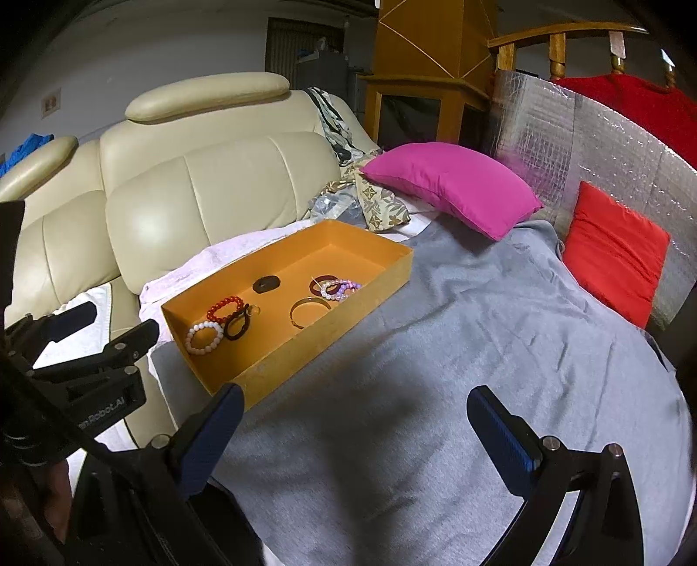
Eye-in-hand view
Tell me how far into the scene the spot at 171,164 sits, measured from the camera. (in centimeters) about 46.0 cm
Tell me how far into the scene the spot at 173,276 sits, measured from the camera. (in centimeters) about 47.1 cm
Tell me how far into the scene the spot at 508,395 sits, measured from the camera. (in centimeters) about 29.5 cm
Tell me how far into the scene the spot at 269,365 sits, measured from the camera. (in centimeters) about 27.3 cm
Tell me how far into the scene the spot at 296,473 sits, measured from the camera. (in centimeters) about 22.5 cm
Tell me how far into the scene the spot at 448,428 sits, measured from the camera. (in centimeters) about 26.6 cm
